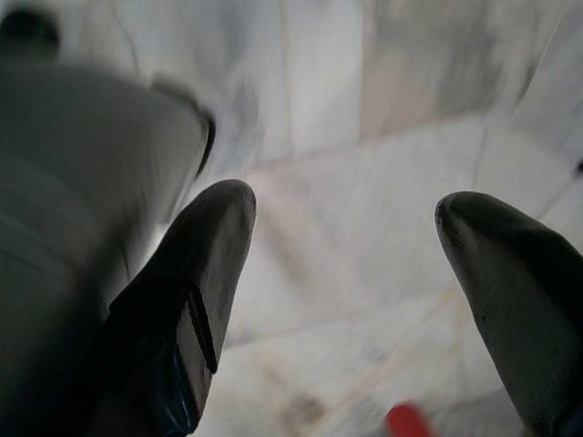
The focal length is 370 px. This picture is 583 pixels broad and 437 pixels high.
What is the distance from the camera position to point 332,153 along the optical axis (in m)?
0.563

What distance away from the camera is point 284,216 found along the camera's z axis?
0.591 meters

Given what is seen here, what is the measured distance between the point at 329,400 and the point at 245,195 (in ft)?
2.642

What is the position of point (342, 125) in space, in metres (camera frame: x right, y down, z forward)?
(0.077, -0.134, 0.550)

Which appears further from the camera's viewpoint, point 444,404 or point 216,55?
point 444,404

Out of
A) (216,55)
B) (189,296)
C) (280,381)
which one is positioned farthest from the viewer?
(280,381)

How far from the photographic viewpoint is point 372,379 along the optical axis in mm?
779

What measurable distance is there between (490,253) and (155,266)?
0.068 meters

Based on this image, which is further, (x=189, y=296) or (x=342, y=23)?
(x=342, y=23)

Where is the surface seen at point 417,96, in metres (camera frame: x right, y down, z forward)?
(0.190, -0.177, 0.550)

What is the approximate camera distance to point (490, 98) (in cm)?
56.8

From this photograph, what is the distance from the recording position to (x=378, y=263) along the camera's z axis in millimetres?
654

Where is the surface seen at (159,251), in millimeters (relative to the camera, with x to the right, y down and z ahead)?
(-25, 7, 69)

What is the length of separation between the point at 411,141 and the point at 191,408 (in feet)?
1.865

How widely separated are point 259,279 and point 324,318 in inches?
6.14

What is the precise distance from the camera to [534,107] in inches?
23.05

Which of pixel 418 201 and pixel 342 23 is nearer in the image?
pixel 342 23

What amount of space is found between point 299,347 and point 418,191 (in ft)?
1.216

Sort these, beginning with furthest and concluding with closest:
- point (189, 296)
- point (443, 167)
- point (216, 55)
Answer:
point (443, 167) → point (216, 55) → point (189, 296)

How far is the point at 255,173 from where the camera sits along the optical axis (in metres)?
0.556

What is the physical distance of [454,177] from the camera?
1.990 ft

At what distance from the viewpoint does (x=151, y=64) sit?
0.481m

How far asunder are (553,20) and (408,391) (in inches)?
29.46
